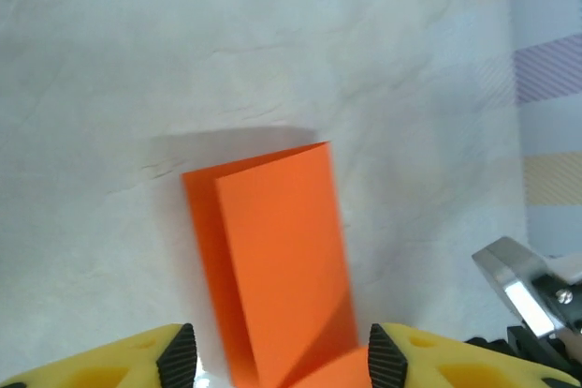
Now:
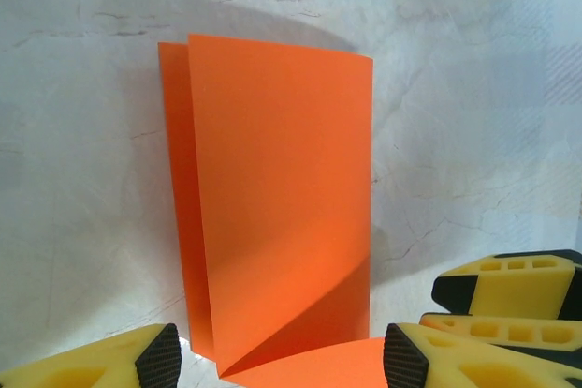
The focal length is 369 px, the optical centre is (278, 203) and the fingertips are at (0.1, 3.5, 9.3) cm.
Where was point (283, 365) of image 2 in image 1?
[307, 383]
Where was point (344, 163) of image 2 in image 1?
[322, 224]
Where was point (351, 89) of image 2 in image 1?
[317, 169]
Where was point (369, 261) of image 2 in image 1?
[351, 290]
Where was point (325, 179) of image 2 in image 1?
[310, 240]
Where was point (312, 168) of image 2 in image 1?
[300, 235]
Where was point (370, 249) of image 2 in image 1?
[350, 281]
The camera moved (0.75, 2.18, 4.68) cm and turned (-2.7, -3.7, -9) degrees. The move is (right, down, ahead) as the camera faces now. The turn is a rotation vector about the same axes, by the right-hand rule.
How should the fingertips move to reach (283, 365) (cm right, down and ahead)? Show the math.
Same point in image 1: (307, 383)
Lens distortion: too large to triangulate
Depth by eye ~ 13.4 cm
Right of the camera = (x - centre x) * depth / focal length = (283 - 278) * 13.4 / 369 = 0.2 cm
Down from the camera = (y - centre y) * depth / focal length = (365 - 203) * 13.4 / 369 = 5.9 cm
Offset = (right, down, depth) - fingertips = (0.2, 5.9, 13.4) - (0.1, 3.5, 9.3) = (0.1, 2.4, 4.1) cm
Is that point where the fingertips would close? no
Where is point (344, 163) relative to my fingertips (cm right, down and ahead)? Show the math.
Same point in image 1: (322, 224)
Lens distortion: small
Without the rotation = (322, 224) rotated by (2.7, 3.7, 9) degrees = (344, 215)
Parallax in y = 215 - 163 = 52 px
Pixels from centre = 215 - 203 = 12 px
Depth = (focal length * move down - pixels from centre * move ahead) / parallax = (369 * 2.18 - 12 * 4.68) / 52 = (804.42 - 56.16) / 52 = 748.26 / 52 = 14.4 cm
Right of the camera = (x - centre x) * depth / focal length = (344 - 278) * 14.4 / 369 = 2.6 cm
Down from the camera = (y - centre y) * depth / focal length = (163 - 203) * 14.4 / 369 = -1.6 cm
Offset = (right, down, depth) - fingertips = (2.6, -1.6, 14.4) - (0.1, 3.5, 9.3) = (2.5, -5.1, 5.1) cm
Is that point where the fingertips would close? no
